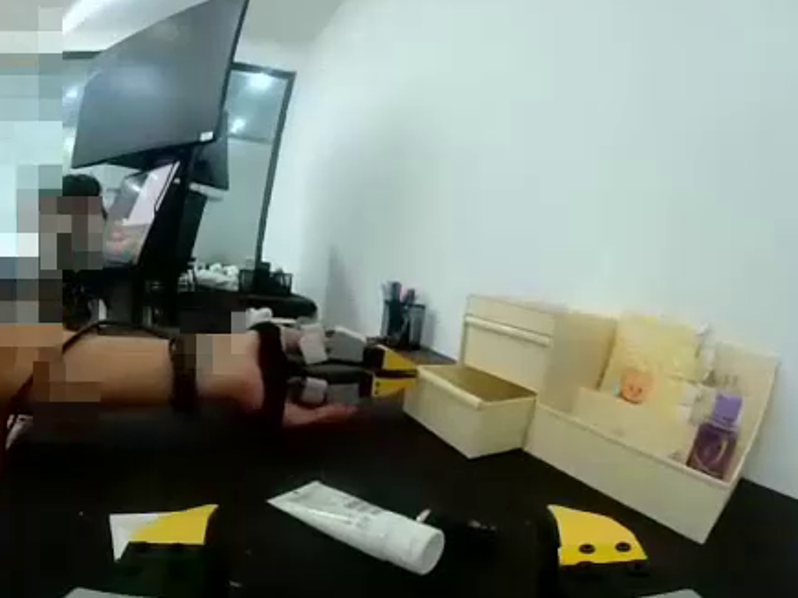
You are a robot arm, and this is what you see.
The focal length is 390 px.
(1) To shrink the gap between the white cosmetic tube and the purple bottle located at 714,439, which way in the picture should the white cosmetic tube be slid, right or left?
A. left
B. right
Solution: B
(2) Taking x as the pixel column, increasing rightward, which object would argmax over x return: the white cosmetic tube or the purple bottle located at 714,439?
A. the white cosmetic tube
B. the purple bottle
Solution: B
